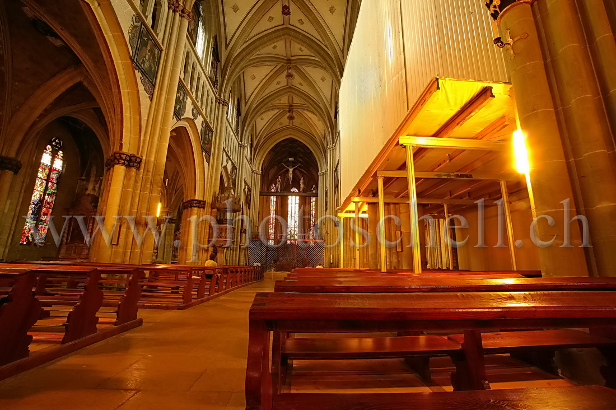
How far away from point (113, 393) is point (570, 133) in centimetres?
351

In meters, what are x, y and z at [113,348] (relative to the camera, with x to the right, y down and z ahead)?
(-1.63, 1.20, 2.29)

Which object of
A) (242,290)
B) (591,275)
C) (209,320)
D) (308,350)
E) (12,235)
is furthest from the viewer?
(12,235)

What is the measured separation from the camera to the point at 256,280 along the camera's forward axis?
13391 millimetres

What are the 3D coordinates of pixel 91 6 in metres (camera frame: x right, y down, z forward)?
(-4.44, -4.06, 5.61)

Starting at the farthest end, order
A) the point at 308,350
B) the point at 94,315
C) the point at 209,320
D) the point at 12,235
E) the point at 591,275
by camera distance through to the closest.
the point at 12,235, the point at 209,320, the point at 94,315, the point at 591,275, the point at 308,350

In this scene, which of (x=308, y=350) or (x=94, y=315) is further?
(x=94, y=315)

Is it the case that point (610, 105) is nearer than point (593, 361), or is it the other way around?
point (593, 361)

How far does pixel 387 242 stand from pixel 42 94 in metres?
11.3

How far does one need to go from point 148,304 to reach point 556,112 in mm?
5637

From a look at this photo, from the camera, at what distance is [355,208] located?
7121 mm

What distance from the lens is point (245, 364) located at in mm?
2027

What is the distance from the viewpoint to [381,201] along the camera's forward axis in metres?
4.29

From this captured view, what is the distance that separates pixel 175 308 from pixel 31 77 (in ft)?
30.8

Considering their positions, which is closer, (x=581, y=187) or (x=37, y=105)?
(x=581, y=187)

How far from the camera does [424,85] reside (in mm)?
3309

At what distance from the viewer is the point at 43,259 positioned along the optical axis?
1009 cm

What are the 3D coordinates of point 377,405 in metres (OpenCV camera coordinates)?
(0.20, 0.58, 0.79)

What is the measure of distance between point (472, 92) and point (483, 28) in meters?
0.80

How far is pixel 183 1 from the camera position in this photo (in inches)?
334

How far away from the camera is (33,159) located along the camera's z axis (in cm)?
1026

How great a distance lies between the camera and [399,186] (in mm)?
5918

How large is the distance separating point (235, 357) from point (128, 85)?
713cm
